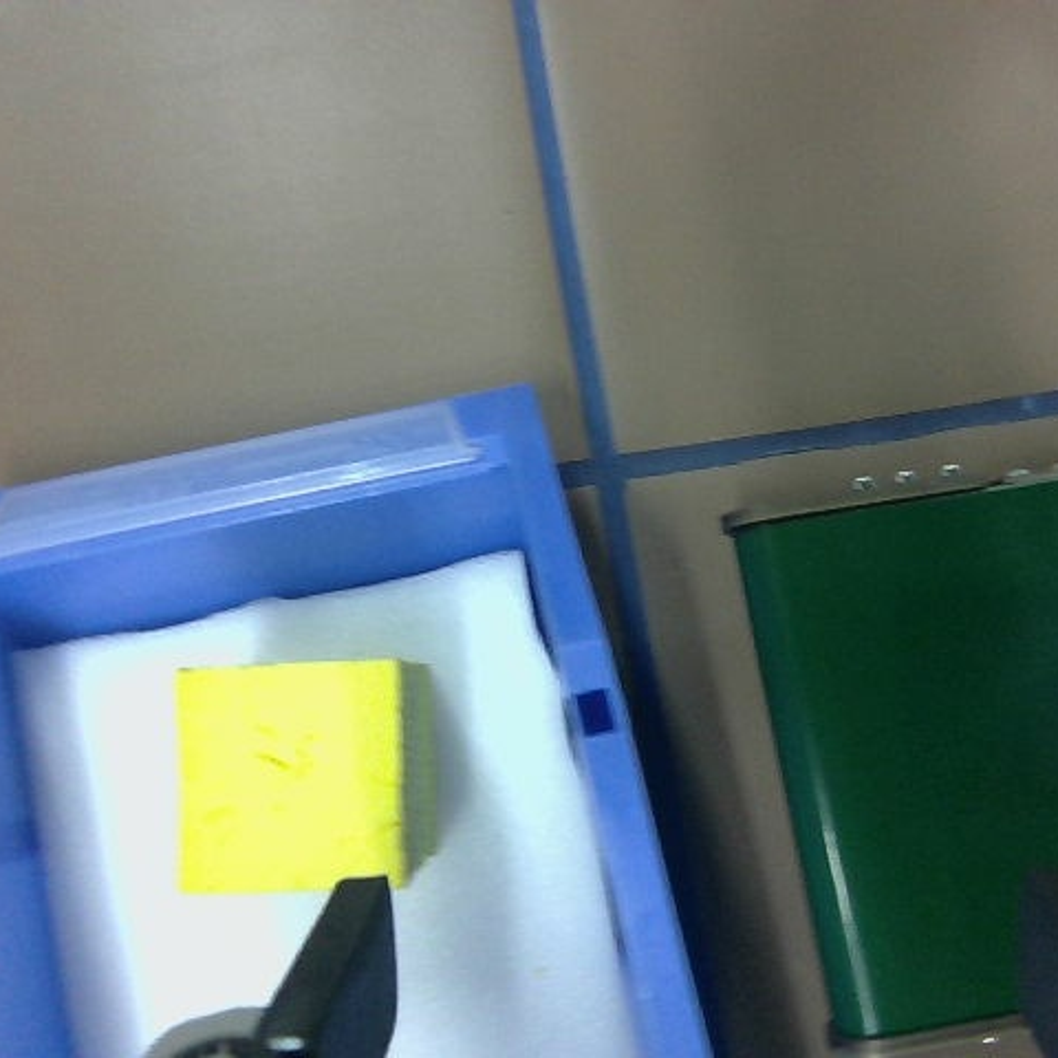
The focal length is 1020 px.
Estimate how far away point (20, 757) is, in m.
0.32
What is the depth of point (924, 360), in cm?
39.4
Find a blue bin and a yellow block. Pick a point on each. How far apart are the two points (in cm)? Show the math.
Blue bin: pixel (36, 563), depth ≈ 30.2 cm
Yellow block: pixel (300, 754), depth ≈ 27.2 cm
Difference in the image plane ≈ 10.1 cm
Depth difference = 30.2 - 27.2 = 3.0 cm
Distance = √(difference in the image plane² + depth difference²) = √(10.1² + 3.0²) = 10.5 cm
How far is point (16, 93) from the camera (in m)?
0.40
